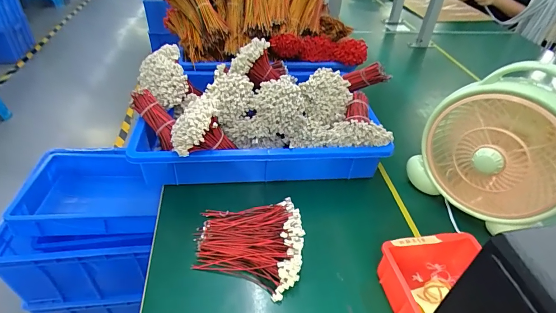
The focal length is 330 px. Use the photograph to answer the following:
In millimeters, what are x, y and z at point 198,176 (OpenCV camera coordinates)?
(-131, 32, 550)

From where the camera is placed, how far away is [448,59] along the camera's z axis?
120.6 cm

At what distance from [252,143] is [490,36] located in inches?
55.85

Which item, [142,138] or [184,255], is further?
[142,138]

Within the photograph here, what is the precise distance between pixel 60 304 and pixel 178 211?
2.125ft

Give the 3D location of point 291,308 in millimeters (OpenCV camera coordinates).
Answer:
(18, 192, 421)

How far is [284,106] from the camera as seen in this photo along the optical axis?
56.5 centimetres

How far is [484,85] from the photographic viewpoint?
476 mm

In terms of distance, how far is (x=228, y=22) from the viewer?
0.766 m

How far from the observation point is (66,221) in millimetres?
784

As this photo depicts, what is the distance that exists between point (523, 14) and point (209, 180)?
1641 millimetres

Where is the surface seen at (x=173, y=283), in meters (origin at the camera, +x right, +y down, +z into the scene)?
(-0.137, 0.166, 0.438)

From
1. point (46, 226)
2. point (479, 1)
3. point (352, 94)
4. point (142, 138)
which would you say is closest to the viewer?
point (142, 138)

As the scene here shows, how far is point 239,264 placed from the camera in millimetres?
451

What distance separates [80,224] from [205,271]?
1.693ft

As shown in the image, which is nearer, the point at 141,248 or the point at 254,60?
the point at 254,60

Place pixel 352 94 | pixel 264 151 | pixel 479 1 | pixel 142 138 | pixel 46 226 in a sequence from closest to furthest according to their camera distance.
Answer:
pixel 264 151, pixel 142 138, pixel 352 94, pixel 46 226, pixel 479 1

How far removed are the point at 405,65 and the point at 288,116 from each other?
92.7 cm

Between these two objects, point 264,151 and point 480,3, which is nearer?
point 264,151

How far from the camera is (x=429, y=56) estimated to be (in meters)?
1.191

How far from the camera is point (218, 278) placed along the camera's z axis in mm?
446

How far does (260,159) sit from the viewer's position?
539mm

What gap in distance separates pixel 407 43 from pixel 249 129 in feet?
3.163
